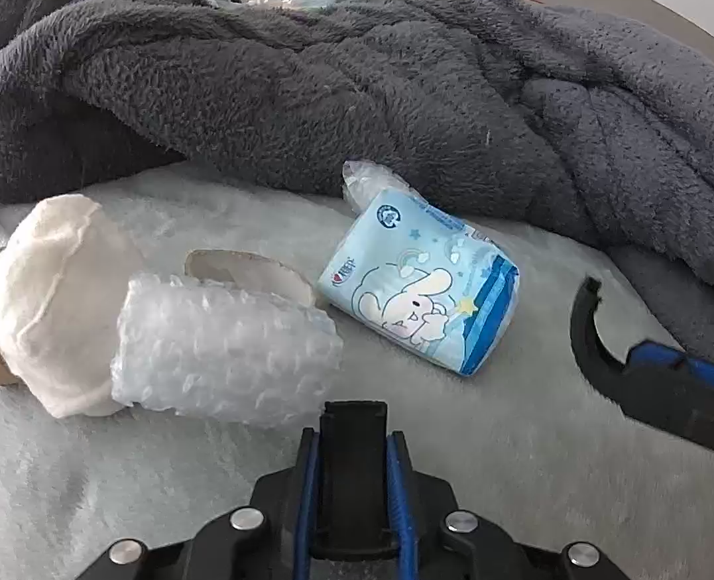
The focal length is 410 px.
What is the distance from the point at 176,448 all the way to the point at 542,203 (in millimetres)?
281

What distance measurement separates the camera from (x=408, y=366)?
15.5 centimetres

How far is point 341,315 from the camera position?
0.169m

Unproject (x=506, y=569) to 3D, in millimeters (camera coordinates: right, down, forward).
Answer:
(27, 49, 56)

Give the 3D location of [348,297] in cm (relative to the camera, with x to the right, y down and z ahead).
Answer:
(-0.3, 0.3, 16.3)

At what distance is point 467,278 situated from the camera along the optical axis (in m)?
0.168

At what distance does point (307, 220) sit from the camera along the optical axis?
0.228 metres

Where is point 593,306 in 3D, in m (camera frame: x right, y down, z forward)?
(0.071, 0.003, 0.108)

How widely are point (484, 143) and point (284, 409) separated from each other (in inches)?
8.72

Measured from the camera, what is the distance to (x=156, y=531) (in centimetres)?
8.5

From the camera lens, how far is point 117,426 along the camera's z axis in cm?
10.6

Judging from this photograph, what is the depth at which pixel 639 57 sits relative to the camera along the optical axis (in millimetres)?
212

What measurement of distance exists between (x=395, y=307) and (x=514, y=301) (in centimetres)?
5.0

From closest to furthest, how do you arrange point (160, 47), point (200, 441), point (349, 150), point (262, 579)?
point (262, 579), point (200, 441), point (160, 47), point (349, 150)

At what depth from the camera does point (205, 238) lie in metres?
0.196

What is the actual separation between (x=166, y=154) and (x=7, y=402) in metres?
0.201

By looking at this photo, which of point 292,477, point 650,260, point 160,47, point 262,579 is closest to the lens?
point 262,579

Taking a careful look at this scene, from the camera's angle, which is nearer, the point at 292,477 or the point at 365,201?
the point at 292,477

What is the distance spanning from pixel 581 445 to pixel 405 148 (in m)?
0.192

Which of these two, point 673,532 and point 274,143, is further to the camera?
point 274,143

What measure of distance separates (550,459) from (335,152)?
0.193 metres

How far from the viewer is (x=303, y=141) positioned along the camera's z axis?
0.727 feet

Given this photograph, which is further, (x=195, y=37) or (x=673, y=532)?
(x=195, y=37)
